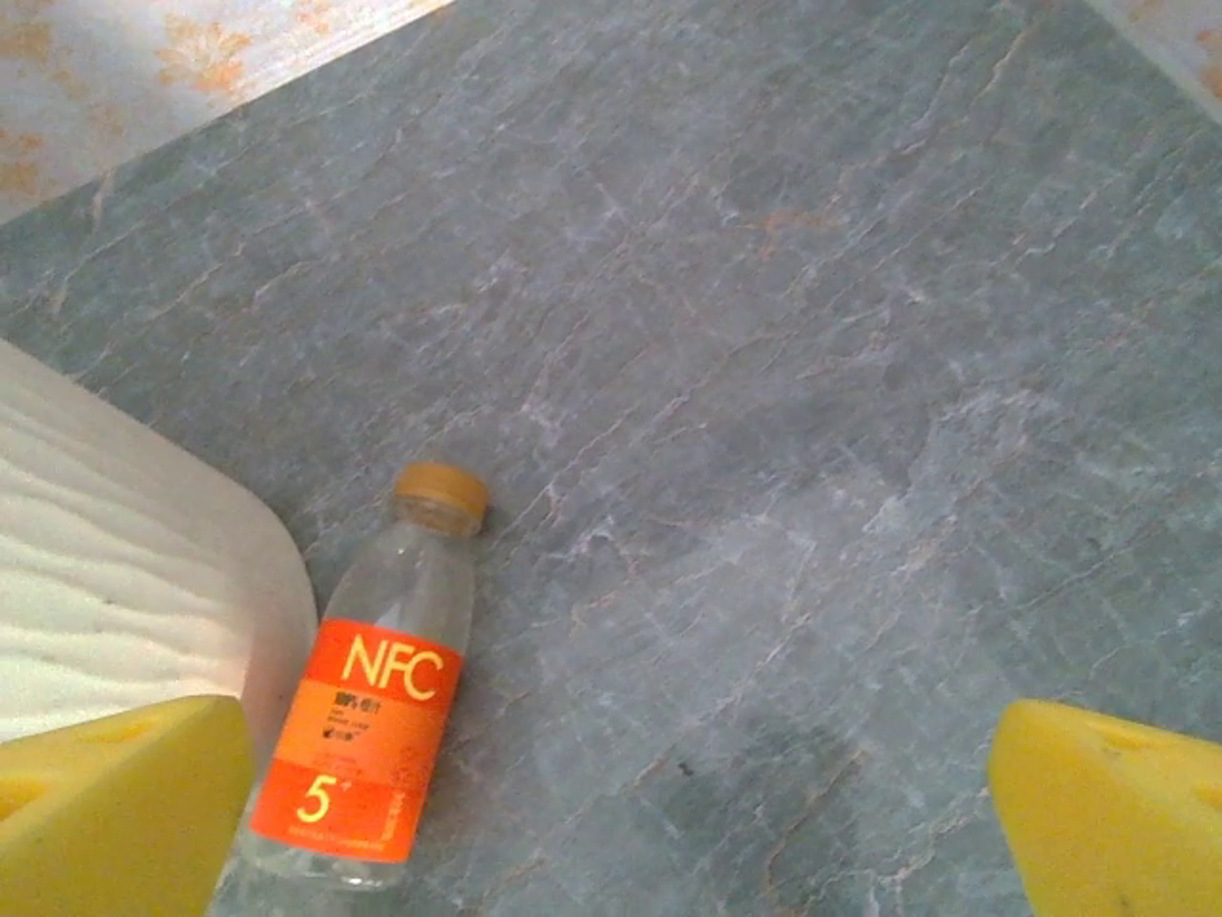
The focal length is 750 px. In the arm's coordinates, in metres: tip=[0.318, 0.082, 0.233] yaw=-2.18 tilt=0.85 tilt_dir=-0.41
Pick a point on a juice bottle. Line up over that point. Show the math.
Juice bottle: at (340, 797)
Going straight down, the gripper lands at: (741, 741)
Gap right in the image ≈ -0.132 m
Gap up in the image ≈ -0.018 m
Image right, in the arm's axes = (cos(yaw), sin(yaw)) = (cos(-2.18), sin(-2.18)) = (-0.572, -0.820)
Image up, in the arm's axes = (-sin(yaw), cos(yaw)) = (0.820, -0.572)
Move = gap right × image right + gap up × image up = -0.132 × (-0.572, -0.820) + (-0.018) × (0.820, -0.572) = (0.061, 0.119) m
New position = tip + move = (0.318, 0.082) + (0.061, 0.119) = (0.379, 0.201) m
Distance to move = √(0.061² + 0.119²) = 0.134 m
Already lined up (within 0.02 m)? 0.134 ≥ 0.02, so no
